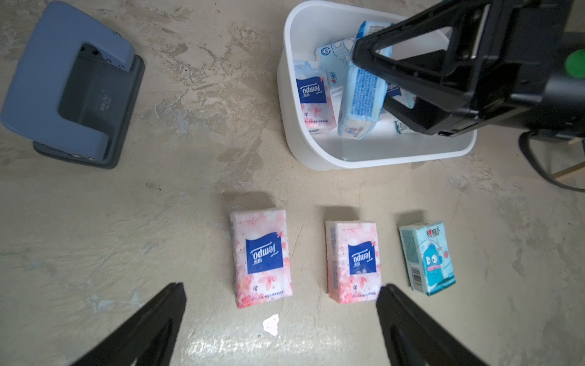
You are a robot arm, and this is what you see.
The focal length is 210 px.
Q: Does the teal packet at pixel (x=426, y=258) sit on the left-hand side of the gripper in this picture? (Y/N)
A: N.
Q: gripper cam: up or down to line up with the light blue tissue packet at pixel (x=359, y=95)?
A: Up.
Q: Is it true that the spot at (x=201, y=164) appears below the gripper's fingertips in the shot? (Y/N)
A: N.
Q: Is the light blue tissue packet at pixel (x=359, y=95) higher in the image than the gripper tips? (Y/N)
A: Y.
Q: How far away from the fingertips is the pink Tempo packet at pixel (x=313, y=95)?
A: 188 millimetres.
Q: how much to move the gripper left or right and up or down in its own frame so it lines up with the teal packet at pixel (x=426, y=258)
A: Right: 166 millimetres / down: 97 millimetres.
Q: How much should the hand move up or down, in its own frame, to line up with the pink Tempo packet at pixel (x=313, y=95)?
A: Up: 61 millimetres.
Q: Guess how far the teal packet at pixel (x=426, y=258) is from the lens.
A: 236 millimetres.
